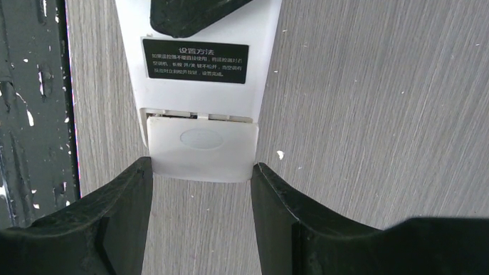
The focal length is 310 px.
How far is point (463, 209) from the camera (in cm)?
36.7
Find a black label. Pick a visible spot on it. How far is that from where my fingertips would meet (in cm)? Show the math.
Where the fingertips would meet: pixel (202, 163), depth ~ 14.9 cm
Black label: pixel (181, 60), depth ~ 11.0 cm
Forward = object depth - fingertip depth = 11.0 - 14.9 = -3.9 cm
Right of the fingertips ~ -0.7 cm
Down from the fingertips ~ -4.1 cm
Distance = sqrt(forward**2 + right**2 + down**2) = sqrt((-3.9)**2 + (-0.7)**2 + (-4.1)**2) = 5.7 cm
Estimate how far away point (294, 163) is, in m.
0.310
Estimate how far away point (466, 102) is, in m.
0.309
